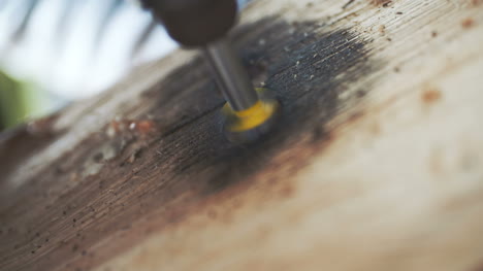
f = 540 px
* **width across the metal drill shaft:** 0.8 cm.
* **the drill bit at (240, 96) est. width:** 1.4 cm.
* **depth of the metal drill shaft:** 14.3 cm.
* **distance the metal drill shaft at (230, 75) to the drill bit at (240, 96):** 0.7 cm.
